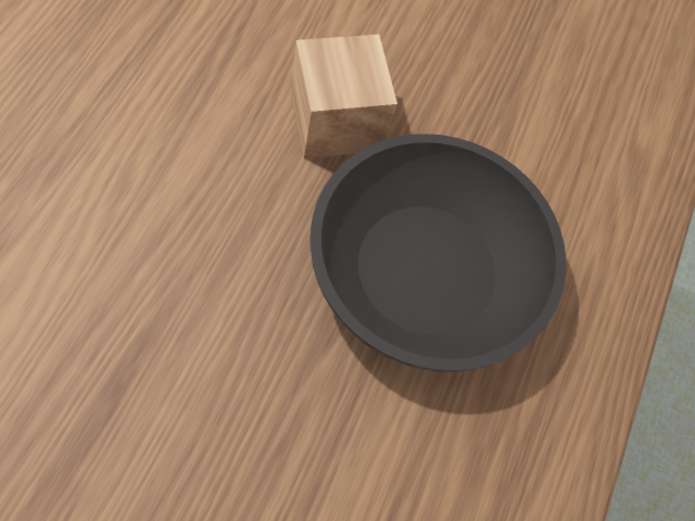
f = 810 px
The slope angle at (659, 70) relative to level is 0°.
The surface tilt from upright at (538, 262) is 33°.
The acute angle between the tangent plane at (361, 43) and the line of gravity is 90°.
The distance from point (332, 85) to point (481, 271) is 3.7 inches.
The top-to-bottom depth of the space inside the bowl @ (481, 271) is 0.9 inches.
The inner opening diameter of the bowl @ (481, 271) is 3.5 inches.
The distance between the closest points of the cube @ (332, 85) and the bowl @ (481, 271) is 0.4 inches.
